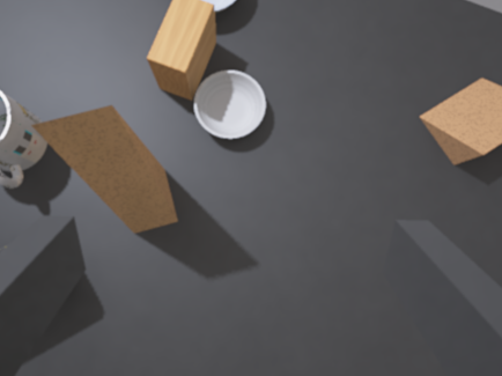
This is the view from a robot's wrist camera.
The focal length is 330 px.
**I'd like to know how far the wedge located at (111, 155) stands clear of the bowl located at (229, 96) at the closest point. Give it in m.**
0.07 meters

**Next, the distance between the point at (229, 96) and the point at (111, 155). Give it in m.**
0.20 meters

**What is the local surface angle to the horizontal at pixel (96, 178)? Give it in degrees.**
70°

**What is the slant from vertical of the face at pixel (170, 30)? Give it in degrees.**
90°

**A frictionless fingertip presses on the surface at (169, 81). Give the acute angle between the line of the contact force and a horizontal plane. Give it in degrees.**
0°

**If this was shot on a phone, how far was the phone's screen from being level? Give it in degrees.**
11°

